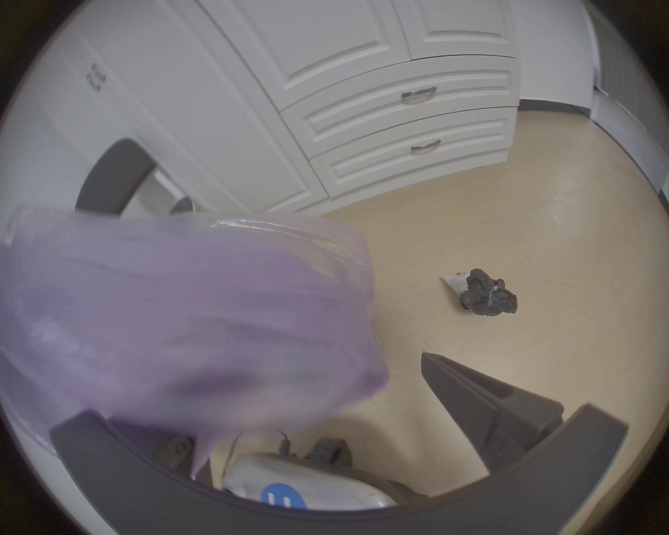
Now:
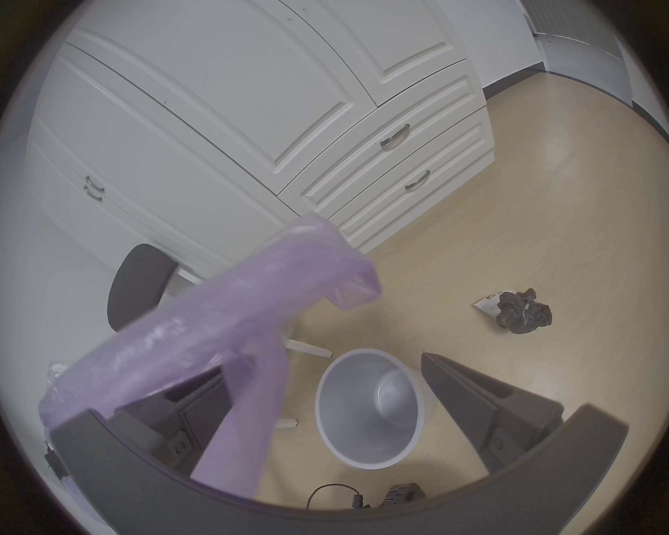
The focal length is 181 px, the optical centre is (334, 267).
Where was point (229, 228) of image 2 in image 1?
[219, 135]
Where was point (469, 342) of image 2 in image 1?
[427, 312]
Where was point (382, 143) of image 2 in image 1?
[403, 95]
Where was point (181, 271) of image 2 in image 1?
[157, 173]
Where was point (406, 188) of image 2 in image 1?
[411, 149]
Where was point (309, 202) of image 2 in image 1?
[310, 129]
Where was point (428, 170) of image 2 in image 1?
[438, 140]
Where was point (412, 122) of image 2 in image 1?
[440, 88]
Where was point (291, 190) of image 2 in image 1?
[295, 111]
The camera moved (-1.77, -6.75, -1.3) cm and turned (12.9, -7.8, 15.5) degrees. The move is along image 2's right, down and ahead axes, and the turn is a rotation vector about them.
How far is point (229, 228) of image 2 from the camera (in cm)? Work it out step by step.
Same point in image 1: (219, 135)
Lens distortion: too large to triangulate
Depth by eye ≈ 56.4 cm
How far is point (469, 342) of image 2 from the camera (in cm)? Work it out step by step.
Same point in image 1: (427, 312)
Lens distortion: too large to triangulate
Depth by eye ≈ 38.9 cm
